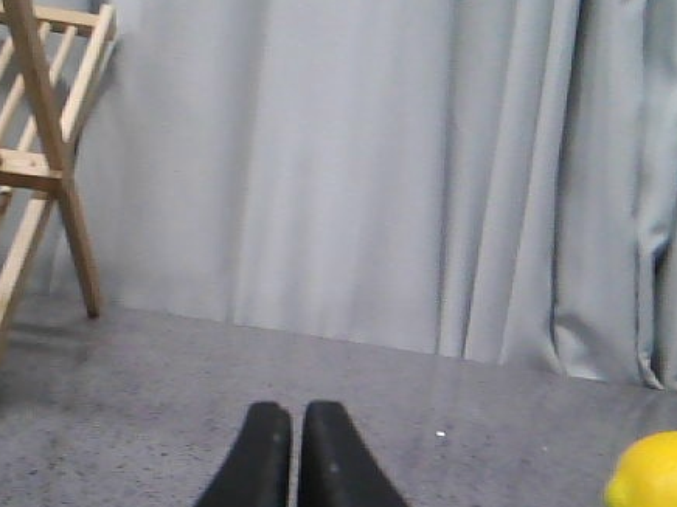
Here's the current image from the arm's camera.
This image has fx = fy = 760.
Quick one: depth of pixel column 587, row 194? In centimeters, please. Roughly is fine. 70 cm from the camera.
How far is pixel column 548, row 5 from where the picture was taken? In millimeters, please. Around 670 mm.
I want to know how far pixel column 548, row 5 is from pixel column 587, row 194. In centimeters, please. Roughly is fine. 17 cm or so.
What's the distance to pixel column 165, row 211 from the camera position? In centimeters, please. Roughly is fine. 71 cm, roughly.
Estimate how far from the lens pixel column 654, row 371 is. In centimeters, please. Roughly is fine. It's about 73 cm away.
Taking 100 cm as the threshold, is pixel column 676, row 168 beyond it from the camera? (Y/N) N
